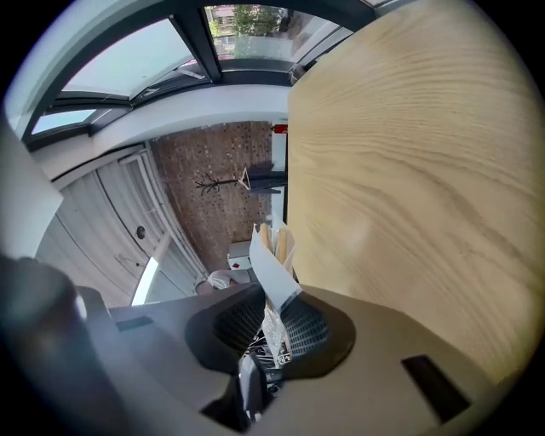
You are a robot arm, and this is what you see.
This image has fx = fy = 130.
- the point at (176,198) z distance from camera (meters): 2.38
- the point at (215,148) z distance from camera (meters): 2.03
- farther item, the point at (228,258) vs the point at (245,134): point at (228,258)
